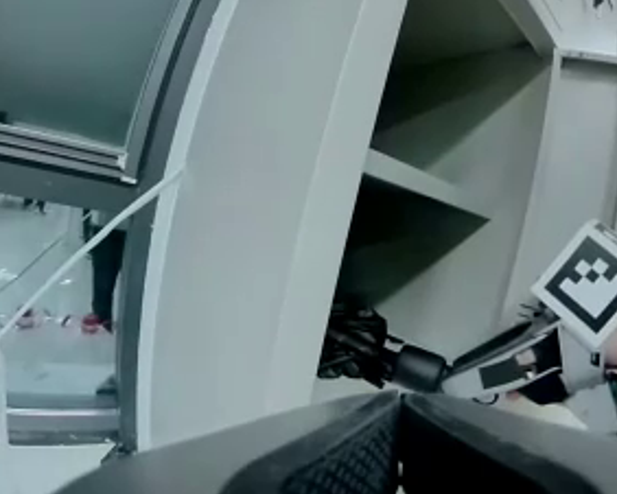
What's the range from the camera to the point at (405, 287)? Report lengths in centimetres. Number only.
47.9
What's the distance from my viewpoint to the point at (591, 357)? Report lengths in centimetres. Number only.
16.8
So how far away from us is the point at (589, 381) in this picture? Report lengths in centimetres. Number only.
17.0
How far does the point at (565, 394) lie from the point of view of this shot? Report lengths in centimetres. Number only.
20.1
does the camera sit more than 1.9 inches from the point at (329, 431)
yes
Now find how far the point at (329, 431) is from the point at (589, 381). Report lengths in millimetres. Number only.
215
